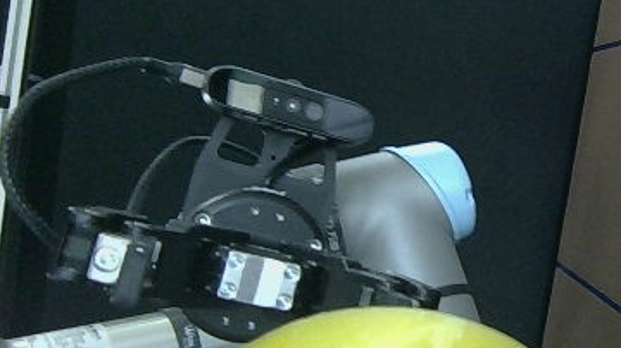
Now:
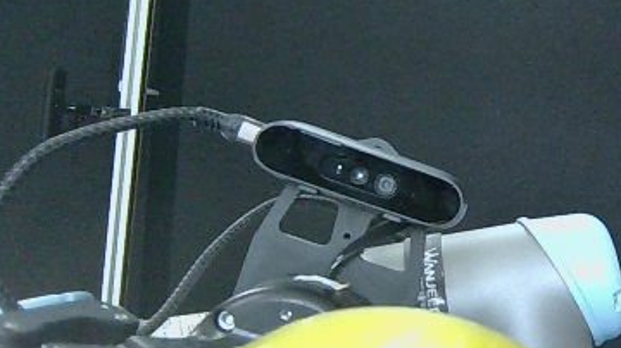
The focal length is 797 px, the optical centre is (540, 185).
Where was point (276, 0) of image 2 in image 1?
out of view
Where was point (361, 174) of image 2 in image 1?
moved
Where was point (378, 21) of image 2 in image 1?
[281, 19]
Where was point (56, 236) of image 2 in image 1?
out of view
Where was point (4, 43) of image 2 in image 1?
out of view
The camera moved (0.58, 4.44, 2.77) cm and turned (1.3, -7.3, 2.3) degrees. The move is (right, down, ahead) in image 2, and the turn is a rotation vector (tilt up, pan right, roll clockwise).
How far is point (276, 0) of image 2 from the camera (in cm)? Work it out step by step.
Match in image 1: out of view, so can't triangulate
Estimated depth ~ 131.3 cm
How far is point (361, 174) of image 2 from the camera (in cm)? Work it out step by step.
Match in image 1: it moved, so can't triangulate
Estimated depth ~ 33.6 cm
